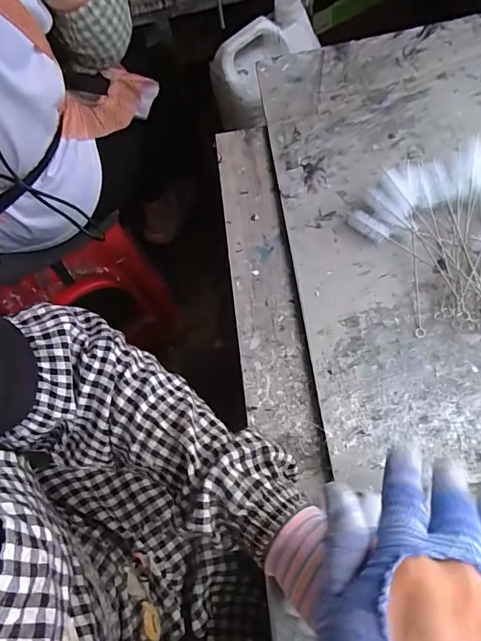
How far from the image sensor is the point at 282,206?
556 millimetres

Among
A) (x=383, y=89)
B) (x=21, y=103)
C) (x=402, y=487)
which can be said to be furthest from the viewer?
(x=383, y=89)

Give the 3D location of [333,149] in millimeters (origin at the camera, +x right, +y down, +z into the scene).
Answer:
(107, -200, 577)

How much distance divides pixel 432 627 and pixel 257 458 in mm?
147

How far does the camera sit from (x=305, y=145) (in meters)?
0.584

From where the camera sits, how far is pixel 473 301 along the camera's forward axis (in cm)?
46.5

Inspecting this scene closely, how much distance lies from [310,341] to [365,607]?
0.310 metres

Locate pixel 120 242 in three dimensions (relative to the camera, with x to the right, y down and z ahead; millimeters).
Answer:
(-247, -146, 878)

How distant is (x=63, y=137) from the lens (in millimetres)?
627

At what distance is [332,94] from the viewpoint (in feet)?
1.985

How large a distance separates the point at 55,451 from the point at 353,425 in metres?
0.282

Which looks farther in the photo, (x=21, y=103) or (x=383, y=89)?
(x=383, y=89)

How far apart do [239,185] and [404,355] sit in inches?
11.44

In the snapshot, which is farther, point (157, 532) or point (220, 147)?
point (220, 147)

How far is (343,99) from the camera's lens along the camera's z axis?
1.976 ft

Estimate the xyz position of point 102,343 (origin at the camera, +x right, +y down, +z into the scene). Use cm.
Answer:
(-11.2, 2.2, 33.7)

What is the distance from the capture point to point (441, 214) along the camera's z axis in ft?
1.678

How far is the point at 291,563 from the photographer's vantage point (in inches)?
10.20

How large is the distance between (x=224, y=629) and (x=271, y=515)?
0.289 m

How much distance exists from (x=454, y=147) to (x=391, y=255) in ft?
0.509

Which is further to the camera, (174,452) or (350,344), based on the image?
(350,344)

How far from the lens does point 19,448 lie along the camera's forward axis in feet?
1.049

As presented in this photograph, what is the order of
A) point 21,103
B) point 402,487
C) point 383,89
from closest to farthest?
point 402,487 < point 21,103 < point 383,89
